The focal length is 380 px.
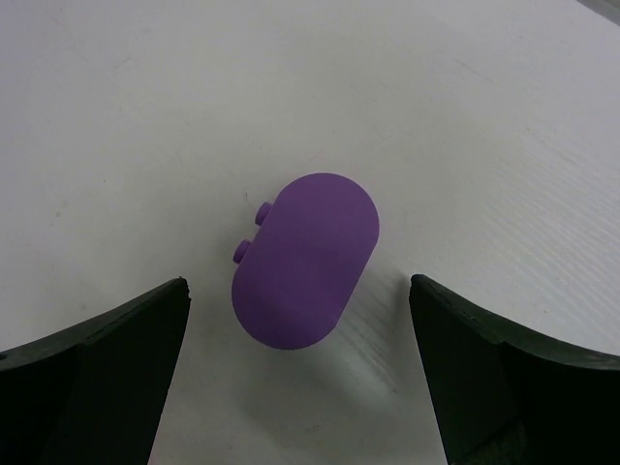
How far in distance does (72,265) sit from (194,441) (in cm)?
9.0

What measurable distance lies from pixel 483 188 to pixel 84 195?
177mm

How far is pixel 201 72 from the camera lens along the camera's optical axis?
18.4 centimetres

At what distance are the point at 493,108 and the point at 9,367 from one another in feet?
0.626

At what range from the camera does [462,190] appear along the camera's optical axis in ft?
0.541

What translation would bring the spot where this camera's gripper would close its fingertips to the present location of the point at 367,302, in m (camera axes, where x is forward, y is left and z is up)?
(0.007, -0.028, -0.008)

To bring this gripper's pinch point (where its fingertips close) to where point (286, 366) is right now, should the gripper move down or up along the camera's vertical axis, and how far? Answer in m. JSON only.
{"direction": "down", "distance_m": 0.033}

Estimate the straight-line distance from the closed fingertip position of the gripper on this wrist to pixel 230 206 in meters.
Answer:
0.048

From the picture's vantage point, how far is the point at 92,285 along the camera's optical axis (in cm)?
16.2

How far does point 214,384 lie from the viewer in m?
0.151

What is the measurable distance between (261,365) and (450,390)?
76mm

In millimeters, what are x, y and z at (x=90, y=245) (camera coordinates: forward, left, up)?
(166, 97, -5)

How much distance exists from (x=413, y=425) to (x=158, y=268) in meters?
0.121

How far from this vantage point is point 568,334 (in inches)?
5.90

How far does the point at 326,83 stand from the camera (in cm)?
17.9

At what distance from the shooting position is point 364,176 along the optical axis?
0.168m

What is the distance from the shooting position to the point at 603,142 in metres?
0.167

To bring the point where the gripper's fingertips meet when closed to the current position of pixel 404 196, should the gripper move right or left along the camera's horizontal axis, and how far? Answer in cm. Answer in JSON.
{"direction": "right", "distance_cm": 4.5}

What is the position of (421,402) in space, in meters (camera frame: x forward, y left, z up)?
(0.146, -0.042, -0.064)

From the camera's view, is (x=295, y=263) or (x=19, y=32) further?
(x=19, y=32)

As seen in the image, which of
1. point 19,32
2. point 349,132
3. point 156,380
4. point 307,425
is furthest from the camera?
point 19,32

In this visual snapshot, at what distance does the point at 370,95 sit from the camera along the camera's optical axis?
177 mm

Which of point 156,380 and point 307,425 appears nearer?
point 156,380

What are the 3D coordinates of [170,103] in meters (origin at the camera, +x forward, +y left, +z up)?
(0.181, 0.067, 0.063)

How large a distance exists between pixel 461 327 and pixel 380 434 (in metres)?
0.072

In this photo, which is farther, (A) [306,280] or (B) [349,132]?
(B) [349,132]

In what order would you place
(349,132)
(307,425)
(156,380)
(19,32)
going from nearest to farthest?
(156,380), (307,425), (349,132), (19,32)
